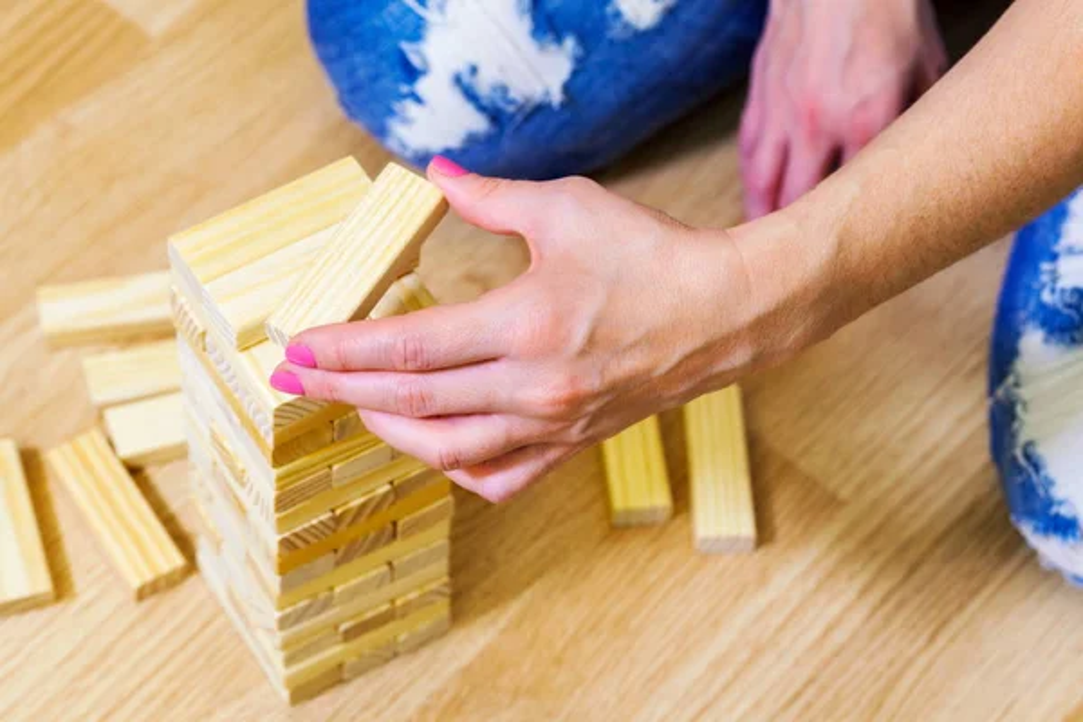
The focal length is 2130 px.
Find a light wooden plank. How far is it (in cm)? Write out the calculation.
Location: (266, 224)
Opposite edges: (174, 271), (367, 175)
Span in pixels = √((367 − 174)² + (271 − 175)²) = 216 px
Real span ≈ 7.1 cm
Depth = focal length × real span ÷ span in pixels = 2130 × 7.1 ÷ 216 = 70.0 cm
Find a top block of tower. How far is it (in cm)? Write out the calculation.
Location: (361, 255)
Opposite edges: (278, 343), (430, 183)
Span in pixels = √((430 − 278)² + (343 − 183)²) = 221 px
Real span ≈ 7.0 cm
Depth = focal length × real span ÷ span in pixels = 2130 × 7.0 ÷ 221 = 67.5 cm
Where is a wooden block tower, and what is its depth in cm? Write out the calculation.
Location: (305, 462)
Opposite edges: (284, 186), (333, 684)
Span in pixels = √((333 − 284)² + (684 − 186)²) = 500 px
Real span ≈ 17.2 cm
Depth = focal length × real span ÷ span in pixels = 2130 × 17.2 ÷ 500 = 73.3 cm
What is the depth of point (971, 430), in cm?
92.5
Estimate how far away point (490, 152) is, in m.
0.946
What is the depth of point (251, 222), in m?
0.697
